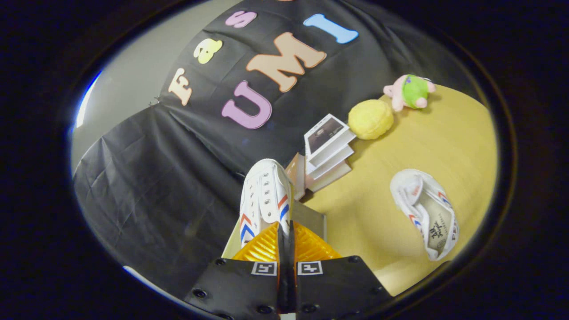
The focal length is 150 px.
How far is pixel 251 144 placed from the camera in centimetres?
97.8

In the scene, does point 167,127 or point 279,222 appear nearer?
point 279,222

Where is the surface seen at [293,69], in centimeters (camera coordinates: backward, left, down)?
(-61.8, -2.6, -59.5)

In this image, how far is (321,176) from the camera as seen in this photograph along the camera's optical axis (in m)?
0.456

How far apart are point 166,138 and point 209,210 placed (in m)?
0.716

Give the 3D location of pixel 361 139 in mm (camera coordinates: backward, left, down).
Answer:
(-478, -266, -109)

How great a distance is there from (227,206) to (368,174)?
929 millimetres

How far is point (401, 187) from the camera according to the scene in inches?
9.19

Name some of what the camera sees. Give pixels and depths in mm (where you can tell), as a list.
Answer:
- white shoe (264, 196)
- grey panel (312, 218): 314 mm
- yellow table (378, 231): 222 mm
- yellow plush ball (370, 118): 367 mm

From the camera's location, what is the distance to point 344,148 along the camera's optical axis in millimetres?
405

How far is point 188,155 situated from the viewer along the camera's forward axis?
0.903 m

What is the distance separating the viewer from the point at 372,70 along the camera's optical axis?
1.639 feet

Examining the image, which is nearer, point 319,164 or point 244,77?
point 319,164

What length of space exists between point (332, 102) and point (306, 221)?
0.712 m

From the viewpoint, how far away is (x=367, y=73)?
527 mm

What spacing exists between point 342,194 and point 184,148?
109.8cm

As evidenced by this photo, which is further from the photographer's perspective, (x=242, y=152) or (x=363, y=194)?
(x=242, y=152)

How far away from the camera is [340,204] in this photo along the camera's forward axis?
35.8cm
